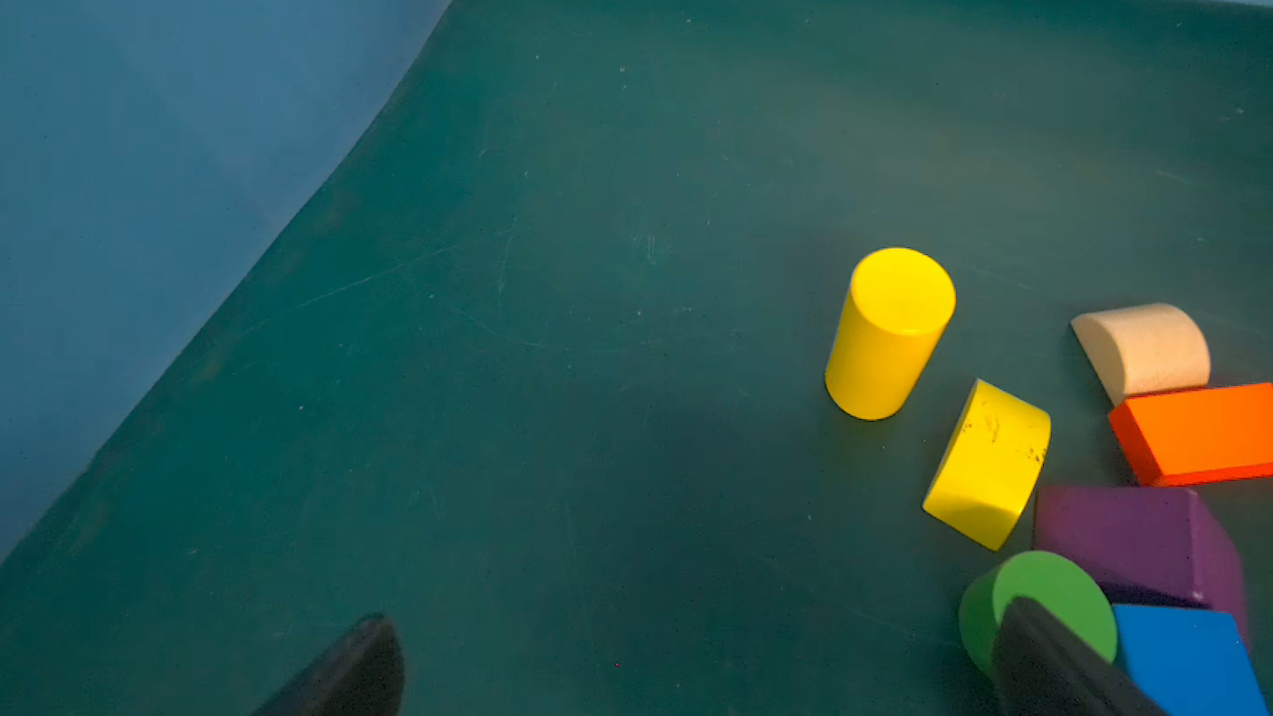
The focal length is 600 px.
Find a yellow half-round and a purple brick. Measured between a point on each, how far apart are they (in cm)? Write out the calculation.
Yellow half-round: pixel (992, 462), depth ≈ 18.8 cm
Purple brick: pixel (1135, 541), depth ≈ 16.8 cm
Difference across the image ≈ 3.4 cm
Depth difference = 18.8 - 16.8 = 2.0 cm
Straight-line distance = √(difference across the image² + depth difference²) = √(3.4² + 2.0²) = 3.9 cm
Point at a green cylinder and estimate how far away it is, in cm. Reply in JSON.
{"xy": [1060, 584], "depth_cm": 15.5}
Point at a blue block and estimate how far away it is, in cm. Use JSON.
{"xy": [1181, 662], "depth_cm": 14.5}
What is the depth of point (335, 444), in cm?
22.2
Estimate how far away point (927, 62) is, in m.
0.313
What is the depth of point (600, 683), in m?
0.176
